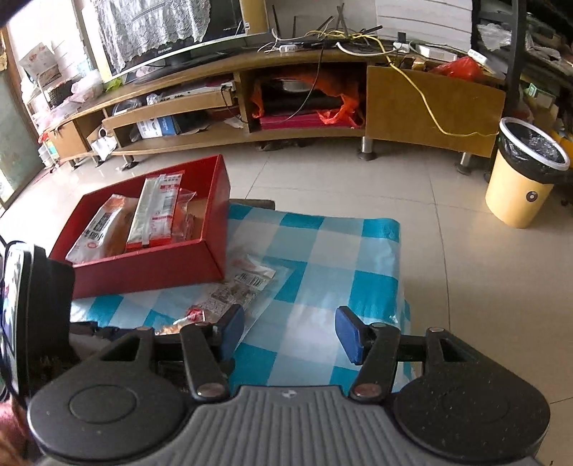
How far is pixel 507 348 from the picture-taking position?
0.419m

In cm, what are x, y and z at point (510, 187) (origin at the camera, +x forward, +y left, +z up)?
(55.6, -63.7, 17.6)

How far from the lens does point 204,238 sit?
0.256 metres

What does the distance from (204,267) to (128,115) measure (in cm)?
98.6

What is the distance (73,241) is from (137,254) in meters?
0.215

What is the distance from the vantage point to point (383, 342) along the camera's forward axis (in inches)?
3.19

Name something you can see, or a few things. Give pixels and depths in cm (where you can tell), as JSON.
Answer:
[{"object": "wooden TV cabinet", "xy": [286, 71], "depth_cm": 73.2}, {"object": "red box", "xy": [150, 265], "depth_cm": 27.1}, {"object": "yellow bin", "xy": [523, 179]}, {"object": "clear packet", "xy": [247, 279]}]

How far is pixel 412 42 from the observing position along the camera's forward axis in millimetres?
628

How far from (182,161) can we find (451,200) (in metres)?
1.060

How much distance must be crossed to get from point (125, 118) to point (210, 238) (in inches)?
39.38

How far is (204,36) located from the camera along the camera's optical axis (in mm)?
742

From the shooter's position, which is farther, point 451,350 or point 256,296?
point 256,296

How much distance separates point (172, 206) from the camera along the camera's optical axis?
311 mm

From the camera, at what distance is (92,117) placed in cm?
109.7

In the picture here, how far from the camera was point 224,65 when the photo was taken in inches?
27.19

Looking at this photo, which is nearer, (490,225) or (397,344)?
(397,344)

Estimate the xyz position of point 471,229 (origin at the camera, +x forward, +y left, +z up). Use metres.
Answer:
(0.641, -0.526, 0.054)
